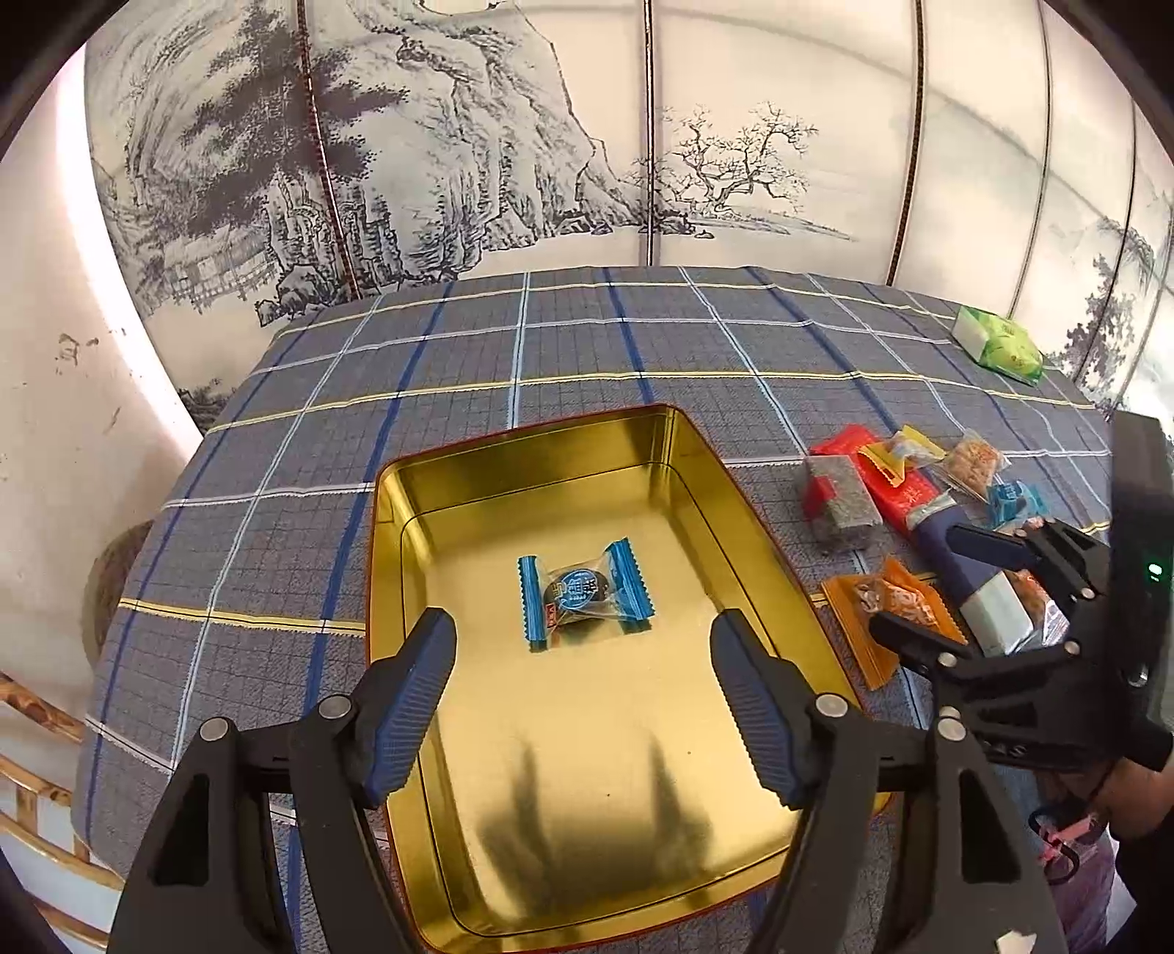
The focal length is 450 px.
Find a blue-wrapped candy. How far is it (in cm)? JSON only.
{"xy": [605, 588], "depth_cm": 21.4}
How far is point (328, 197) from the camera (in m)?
0.492
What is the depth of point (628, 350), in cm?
39.7
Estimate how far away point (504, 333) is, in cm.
43.2
